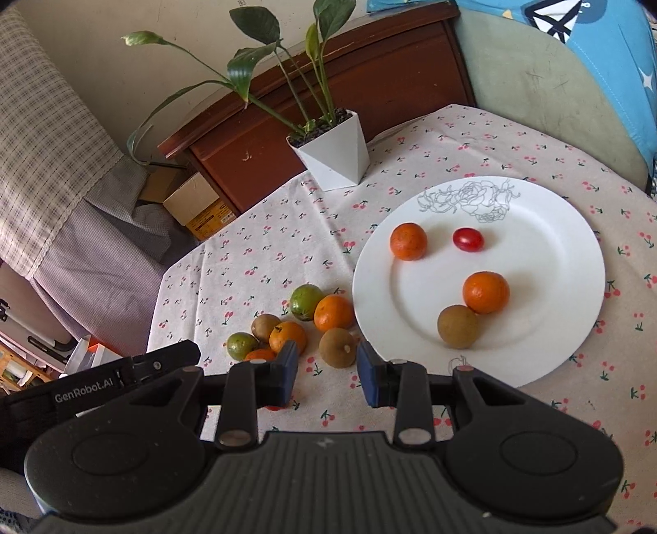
Tell which is farther away: the potted plant at (335,152) or the brown fruit at (338,347). Answer in a sentence. -> The potted plant, it's more distant.
Which is further off, the plate at (567,230) or the spot at pixel (186,120)? Tell me briefly. -> Looks like the spot at pixel (186,120).
Can you tell me which is farther away, the spot at pixel (276,235) or the spot at pixel (563,207)? Tell me briefly. -> the spot at pixel (276,235)
Depth-wise, how much farther is the spot at pixel (287,300) than the spot at pixel (463,297)? Answer in metres. Tell me briefly. -> By about 0.115 m.
please estimate depth for the spot at pixel (358,49)
Answer in metres. Answer in a sentence. -> Its depth is about 0.341 m.
What is the direct line distance between the spot at pixel (563,207) and the spot at pixel (287,300)? Answer in metres. Tell me briefly. -> approx 0.274 m
Would you say the spot at pixel (356,270) sits under 0.12 m away from the camera? -> No
